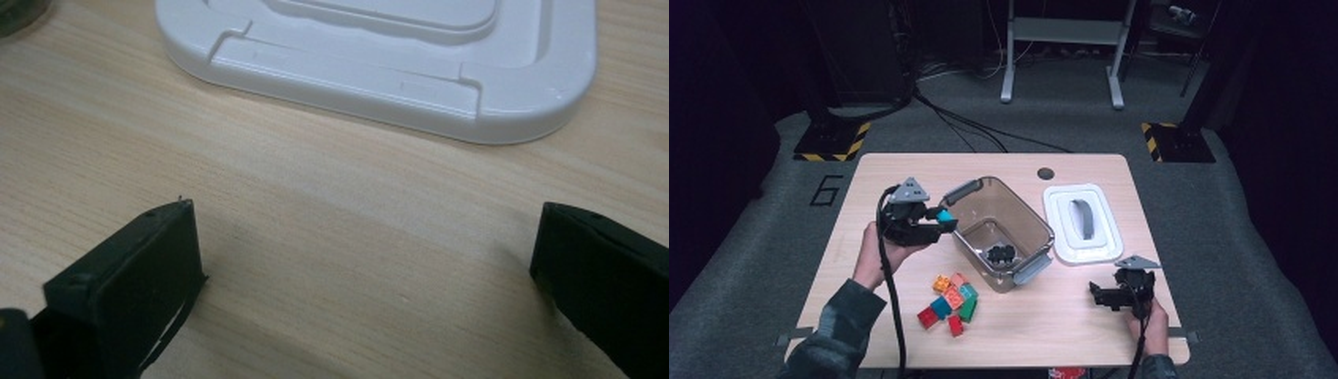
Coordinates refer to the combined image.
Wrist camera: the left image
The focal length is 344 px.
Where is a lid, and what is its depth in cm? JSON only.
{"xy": [379, 48], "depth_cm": 13.0}
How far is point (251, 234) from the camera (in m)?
0.102
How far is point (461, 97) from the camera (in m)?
0.112
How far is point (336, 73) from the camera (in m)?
0.118
